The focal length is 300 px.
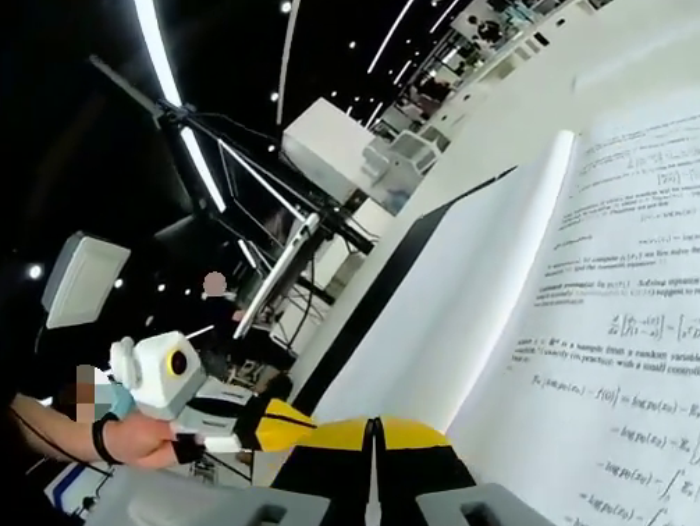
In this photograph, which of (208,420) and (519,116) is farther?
(519,116)

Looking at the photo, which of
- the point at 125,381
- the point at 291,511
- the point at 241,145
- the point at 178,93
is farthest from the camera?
the point at 178,93

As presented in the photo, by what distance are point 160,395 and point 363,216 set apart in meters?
1.876

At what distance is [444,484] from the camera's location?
59mm

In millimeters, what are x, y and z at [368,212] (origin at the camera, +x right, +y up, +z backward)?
(122, 352, -2007)

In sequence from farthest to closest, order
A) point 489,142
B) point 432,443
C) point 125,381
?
point 489,142, point 125,381, point 432,443

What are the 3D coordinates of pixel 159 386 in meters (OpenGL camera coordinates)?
(-0.164, -0.098, -0.194)

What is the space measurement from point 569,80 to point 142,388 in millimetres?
509

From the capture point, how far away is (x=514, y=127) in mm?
263

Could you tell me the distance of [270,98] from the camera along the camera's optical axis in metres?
3.556

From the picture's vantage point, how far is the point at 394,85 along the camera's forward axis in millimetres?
4865

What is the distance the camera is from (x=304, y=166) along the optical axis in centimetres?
470.2

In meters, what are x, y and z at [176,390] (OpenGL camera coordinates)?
(-0.156, -0.107, -0.209)

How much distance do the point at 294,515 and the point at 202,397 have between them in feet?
0.781

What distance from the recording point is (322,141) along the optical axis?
431.2 cm

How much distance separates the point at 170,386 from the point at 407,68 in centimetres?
606.0

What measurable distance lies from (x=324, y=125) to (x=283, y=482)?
16.141 ft

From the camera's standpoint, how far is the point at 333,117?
445.7cm

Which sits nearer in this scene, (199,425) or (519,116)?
(199,425)

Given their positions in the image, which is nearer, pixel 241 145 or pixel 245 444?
pixel 245 444

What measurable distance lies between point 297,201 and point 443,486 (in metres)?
0.520

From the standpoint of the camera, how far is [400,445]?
81mm

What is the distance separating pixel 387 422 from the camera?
96mm
